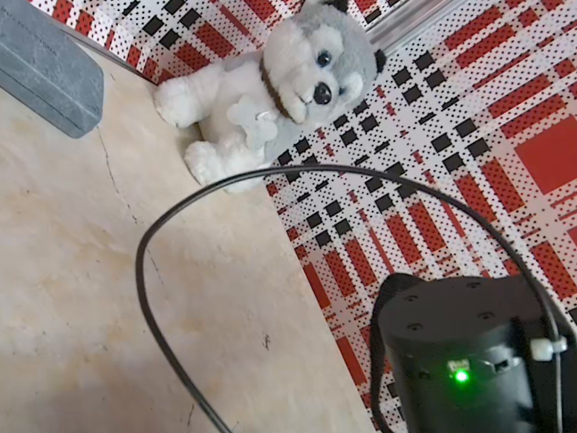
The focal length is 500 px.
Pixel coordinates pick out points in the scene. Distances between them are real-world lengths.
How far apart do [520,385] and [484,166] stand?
553 millimetres

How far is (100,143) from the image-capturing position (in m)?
0.413

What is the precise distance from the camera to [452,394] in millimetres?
219

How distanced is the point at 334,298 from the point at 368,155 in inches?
8.17

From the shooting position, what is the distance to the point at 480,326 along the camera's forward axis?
223 millimetres

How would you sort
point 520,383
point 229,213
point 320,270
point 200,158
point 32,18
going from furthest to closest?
point 320,270 → point 229,213 → point 200,158 → point 32,18 → point 520,383

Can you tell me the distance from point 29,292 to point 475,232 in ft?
1.986

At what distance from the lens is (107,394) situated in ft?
0.947

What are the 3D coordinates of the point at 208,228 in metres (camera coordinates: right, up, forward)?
(-0.086, -0.012, 0.520)

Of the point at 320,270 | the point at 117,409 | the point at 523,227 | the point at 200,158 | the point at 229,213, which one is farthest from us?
the point at 320,270

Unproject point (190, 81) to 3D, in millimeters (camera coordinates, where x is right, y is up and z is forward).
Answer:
(-111, 140, 552)

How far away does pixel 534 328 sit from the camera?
22.2 cm

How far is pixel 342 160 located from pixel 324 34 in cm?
31.6

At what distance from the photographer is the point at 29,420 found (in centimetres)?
23.2

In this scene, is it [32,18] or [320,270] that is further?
[320,270]

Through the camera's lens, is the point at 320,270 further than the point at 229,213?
Yes

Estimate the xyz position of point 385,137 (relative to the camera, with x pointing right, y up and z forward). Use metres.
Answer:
(0.133, 0.107, 0.788)

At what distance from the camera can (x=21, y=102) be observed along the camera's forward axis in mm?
345

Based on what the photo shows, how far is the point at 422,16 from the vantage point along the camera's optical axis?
2.501ft

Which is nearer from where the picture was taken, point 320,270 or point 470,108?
point 470,108

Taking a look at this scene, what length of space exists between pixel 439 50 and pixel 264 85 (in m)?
0.345

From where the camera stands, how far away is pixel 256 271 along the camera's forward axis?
57.9 centimetres

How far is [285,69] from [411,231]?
339mm
